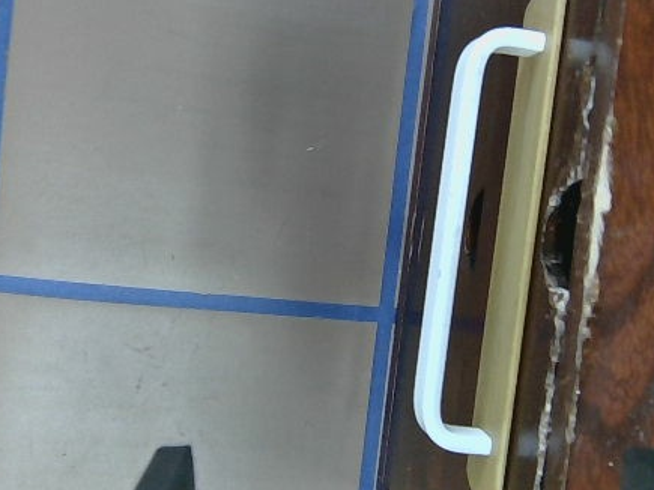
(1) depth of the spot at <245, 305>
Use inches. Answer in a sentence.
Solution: The spot at <245, 305> sits 16.9 inches from the camera.
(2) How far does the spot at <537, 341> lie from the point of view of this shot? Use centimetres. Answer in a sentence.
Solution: The spot at <537, 341> has a depth from the camera of 25.9 centimetres.
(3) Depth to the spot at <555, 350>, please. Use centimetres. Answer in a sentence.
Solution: The z-distance from the camera to the spot at <555, 350> is 24.7 centimetres.
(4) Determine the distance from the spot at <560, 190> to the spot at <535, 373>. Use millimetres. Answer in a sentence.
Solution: The real-world distance between the spot at <560, 190> and the spot at <535, 373> is approximately 68 millimetres.
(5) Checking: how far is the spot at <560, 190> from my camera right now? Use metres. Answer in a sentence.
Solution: In camera coordinates, the spot at <560, 190> has a depth of 0.254 metres.
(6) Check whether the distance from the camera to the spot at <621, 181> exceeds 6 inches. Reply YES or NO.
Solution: YES
